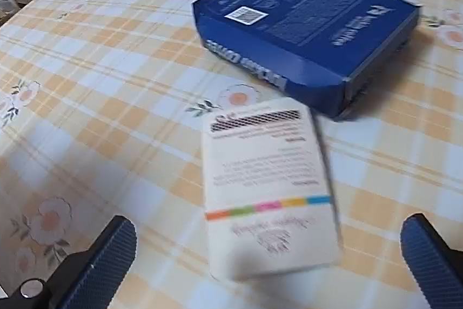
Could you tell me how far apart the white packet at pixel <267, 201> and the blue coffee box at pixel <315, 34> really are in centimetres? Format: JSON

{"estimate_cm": 11.5}

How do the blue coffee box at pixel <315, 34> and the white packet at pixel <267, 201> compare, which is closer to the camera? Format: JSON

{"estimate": "white packet"}

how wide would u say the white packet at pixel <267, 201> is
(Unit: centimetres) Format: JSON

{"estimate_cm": 6.9}

